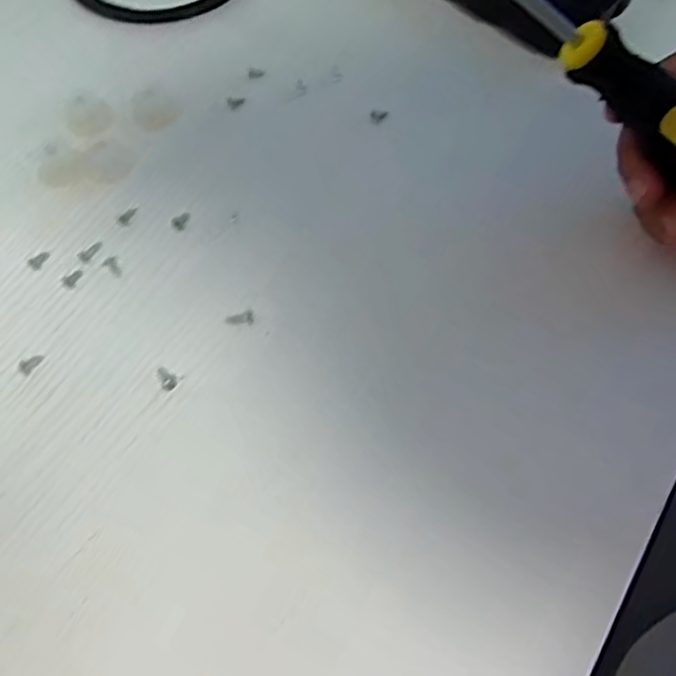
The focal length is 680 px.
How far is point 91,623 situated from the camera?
0.873ft

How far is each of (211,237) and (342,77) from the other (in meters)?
0.122

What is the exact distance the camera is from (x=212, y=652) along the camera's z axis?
275 millimetres

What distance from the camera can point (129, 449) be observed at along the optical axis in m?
0.289

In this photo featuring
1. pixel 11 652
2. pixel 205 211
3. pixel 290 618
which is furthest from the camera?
pixel 205 211

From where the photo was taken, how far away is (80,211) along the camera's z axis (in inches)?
13.35

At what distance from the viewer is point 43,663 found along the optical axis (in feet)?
0.844

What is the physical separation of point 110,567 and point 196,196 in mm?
178

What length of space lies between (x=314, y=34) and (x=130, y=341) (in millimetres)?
208

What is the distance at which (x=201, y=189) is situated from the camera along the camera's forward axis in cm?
34.3

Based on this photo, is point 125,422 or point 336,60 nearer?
point 125,422

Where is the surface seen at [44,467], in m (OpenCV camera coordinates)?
(-0.123, 0.054, 0.284)

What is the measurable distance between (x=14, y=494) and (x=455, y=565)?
189 millimetres

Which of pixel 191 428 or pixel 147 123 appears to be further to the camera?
pixel 147 123

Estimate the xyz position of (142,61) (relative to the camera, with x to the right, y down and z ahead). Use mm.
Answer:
(-113, -159, 384)

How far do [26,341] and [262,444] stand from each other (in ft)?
0.391

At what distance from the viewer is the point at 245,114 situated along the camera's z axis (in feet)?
1.205

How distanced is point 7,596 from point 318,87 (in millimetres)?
286

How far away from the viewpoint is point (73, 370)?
30.2 centimetres

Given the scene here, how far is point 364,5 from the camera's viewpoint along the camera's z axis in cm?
39.3

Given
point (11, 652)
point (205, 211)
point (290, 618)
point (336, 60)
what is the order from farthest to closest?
point (336, 60)
point (205, 211)
point (290, 618)
point (11, 652)

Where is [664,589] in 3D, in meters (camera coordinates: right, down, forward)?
(0.181, 0.140, 0.383)

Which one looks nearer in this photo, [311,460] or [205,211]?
[311,460]
